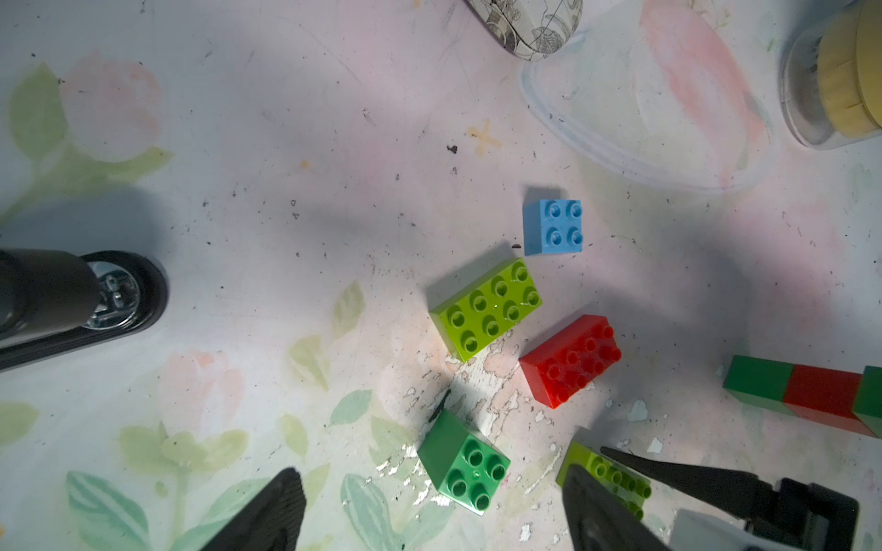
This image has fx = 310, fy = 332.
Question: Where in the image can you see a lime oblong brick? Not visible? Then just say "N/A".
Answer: (487, 308)

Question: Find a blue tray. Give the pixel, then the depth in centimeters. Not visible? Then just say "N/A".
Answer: N/A

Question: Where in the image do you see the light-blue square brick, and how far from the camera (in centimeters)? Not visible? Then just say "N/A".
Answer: (552, 227), 19.8 cm

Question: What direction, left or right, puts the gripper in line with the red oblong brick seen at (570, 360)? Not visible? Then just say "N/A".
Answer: Right, that's it.

